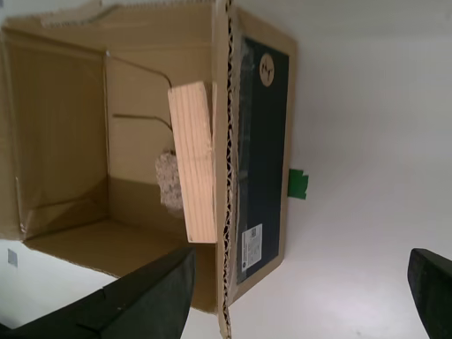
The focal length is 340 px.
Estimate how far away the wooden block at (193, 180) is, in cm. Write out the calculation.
True size ~ 12.4 cm
Edge pixels: (189, 84), (197, 242)
Apparent size = sqrt((197 - 189)**2 + (242 - 84)**2) = 158 px
Distance from the camera = focal length * true size / apparent size = 340 * 12.4 / 158 = 26.7 cm
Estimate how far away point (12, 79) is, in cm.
30.3
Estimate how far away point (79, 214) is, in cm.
38.3
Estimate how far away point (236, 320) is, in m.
0.366
